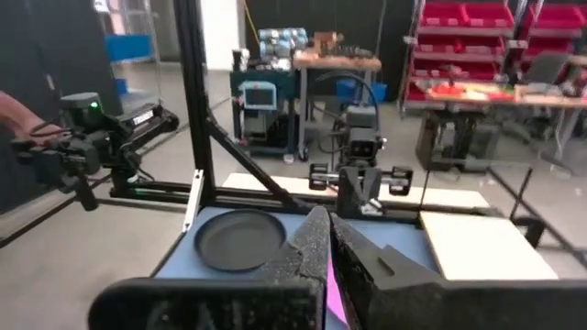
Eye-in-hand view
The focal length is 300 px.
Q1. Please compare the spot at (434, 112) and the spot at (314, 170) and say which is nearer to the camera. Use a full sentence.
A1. Between the spot at (434, 112) and the spot at (314, 170), the one more in the foreground is the spot at (314, 170).

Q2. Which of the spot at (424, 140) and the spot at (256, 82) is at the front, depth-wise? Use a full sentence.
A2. Of the spot at (424, 140) and the spot at (256, 82), the shallower in depth is the spot at (256, 82).

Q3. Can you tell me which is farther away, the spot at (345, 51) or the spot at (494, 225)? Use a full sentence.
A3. Looking at the spot at (345, 51) and the spot at (494, 225), the one further back is the spot at (345, 51).

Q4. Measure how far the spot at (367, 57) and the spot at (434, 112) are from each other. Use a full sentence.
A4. The distance from the spot at (367, 57) to the spot at (434, 112) is 3.0 feet.

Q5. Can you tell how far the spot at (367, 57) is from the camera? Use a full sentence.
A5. The camera is separated from the spot at (367, 57) by 8.6 feet.

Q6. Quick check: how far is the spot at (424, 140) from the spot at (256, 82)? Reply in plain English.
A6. Straight-line distance, the spot at (424, 140) to the spot at (256, 82): 5.8 feet.

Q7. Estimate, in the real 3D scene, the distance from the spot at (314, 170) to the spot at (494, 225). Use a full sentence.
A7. The real-world distance between the spot at (314, 170) and the spot at (494, 225) is approximately 1.4 feet.

